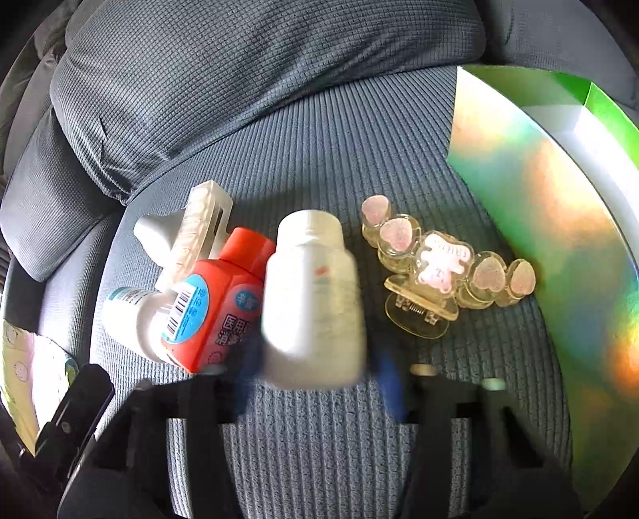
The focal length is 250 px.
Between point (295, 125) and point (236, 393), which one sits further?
point (295, 125)

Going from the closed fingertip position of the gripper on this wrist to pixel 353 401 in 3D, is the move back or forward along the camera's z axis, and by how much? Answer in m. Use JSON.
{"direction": "back", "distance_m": 0.019}

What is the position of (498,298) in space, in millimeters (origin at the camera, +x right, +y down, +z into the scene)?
(86, 18, 95)

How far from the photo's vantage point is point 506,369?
0.089m

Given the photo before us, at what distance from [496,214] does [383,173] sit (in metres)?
0.083

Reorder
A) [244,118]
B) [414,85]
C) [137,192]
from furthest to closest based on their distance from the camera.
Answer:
[137,192] > [244,118] > [414,85]

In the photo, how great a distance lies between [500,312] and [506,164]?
0.075 m

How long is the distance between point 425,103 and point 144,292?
11.43 inches

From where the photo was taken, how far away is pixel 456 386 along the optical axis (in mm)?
65

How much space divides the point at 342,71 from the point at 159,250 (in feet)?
0.854

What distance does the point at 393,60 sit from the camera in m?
0.205

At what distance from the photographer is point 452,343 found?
0.106 m

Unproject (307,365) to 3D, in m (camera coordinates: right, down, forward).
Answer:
(-0.005, 0.039, 0.085)

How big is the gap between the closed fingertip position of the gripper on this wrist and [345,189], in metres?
0.097

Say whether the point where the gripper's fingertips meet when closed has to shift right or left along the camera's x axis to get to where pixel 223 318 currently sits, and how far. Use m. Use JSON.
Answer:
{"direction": "left", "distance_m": 0.047}

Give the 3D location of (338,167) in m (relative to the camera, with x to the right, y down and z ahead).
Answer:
(0.014, -0.072, 0.180)

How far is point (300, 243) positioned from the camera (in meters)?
0.108

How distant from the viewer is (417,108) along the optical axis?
0.609 feet

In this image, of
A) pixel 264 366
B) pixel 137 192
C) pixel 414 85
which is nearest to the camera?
pixel 264 366

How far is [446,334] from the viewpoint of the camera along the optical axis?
0.109 meters

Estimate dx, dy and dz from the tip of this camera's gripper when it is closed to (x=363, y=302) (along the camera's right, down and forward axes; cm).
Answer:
(2.2, -1.4, 0.2)

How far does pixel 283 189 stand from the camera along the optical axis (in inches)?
7.47

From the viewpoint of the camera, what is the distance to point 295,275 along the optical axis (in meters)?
0.099

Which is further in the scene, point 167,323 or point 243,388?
point 167,323

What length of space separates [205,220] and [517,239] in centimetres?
18.6

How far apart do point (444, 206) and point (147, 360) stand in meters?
0.268

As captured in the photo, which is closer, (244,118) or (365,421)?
(365,421)
